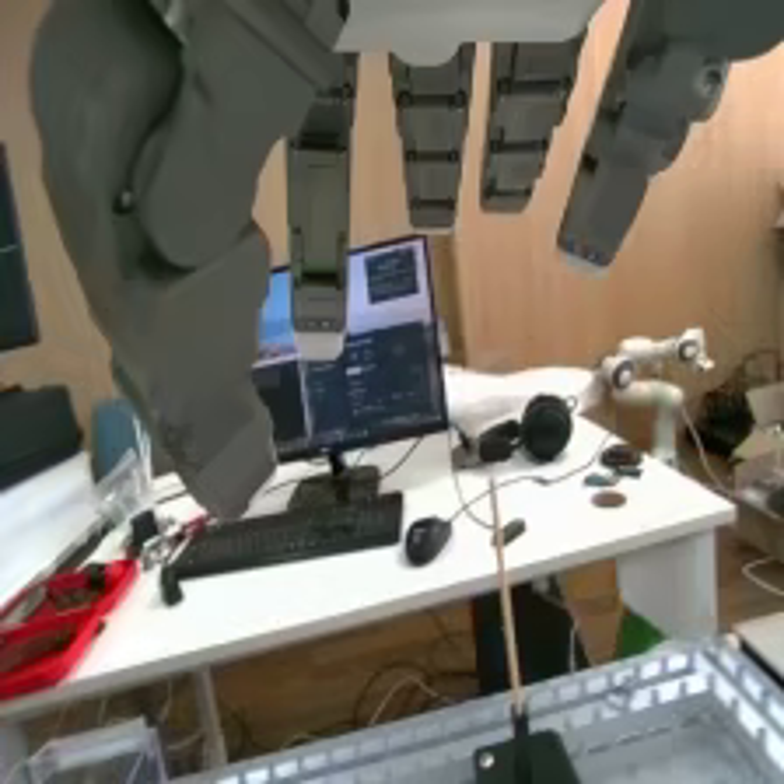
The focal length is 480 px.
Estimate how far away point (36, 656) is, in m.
0.726
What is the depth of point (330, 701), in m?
1.665
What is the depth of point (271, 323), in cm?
106.2
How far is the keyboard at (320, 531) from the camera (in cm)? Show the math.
True size ≈ 42.4 cm
Edge pixels: (185, 554), (399, 518)
Apparent size = sqrt((399 - 185)^2 + (554 - 518)^2) = 217 px
Distance = focal length * true size / apparent size = 480 * 42.4 / 217 = 93.8 cm
